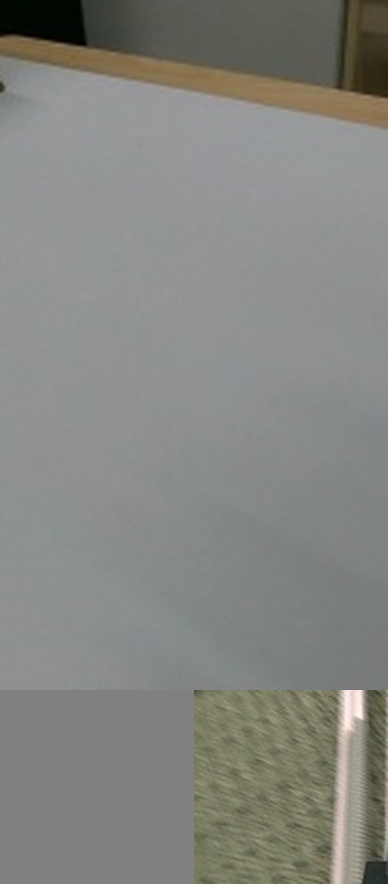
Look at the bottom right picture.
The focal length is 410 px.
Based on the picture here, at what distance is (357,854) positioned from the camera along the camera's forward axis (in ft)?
0.67

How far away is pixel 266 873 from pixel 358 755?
8.3 centimetres

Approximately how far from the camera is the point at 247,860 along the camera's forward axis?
226 millimetres

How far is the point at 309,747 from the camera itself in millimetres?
253

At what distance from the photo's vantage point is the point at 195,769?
27.0cm

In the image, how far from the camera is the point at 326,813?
0.740ft

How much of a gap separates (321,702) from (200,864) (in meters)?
0.12

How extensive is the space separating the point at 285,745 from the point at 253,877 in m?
0.08

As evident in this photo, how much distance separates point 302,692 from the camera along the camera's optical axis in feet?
0.91

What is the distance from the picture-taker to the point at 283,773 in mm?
248

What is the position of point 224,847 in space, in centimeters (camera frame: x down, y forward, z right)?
(3.3, 23.4, -3.3)

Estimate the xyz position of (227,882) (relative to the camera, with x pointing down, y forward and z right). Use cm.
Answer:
(5.0, 22.3, -3.1)

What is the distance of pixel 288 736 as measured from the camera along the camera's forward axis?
26.2 cm

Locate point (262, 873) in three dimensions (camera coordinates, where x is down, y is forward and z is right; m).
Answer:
(0.045, 0.219, -0.014)

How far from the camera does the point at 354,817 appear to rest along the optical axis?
21.7 centimetres
